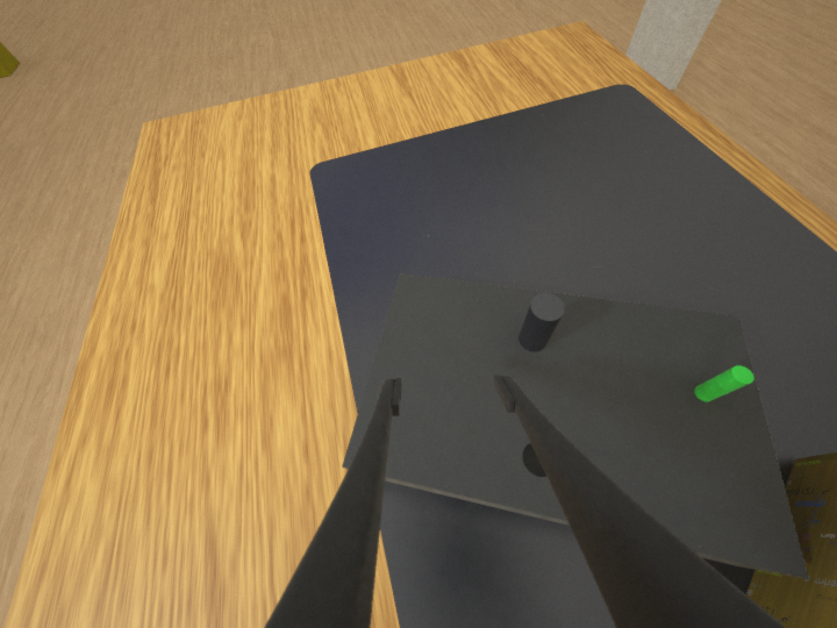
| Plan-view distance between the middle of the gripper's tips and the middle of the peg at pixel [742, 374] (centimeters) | 13.3 |
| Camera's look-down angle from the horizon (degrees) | 59 |
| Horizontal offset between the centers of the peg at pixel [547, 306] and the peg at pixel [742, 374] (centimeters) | 8.9 |
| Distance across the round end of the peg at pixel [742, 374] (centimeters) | 0.9 |
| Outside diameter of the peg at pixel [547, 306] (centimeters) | 1.6 |
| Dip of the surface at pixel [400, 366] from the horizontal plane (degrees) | 0 |
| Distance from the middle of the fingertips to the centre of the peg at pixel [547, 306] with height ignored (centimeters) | 6.6 |
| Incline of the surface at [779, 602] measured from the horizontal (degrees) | 90 |
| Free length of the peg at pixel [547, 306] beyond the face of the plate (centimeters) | 3.7 |
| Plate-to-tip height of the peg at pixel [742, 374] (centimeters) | 2.8 |
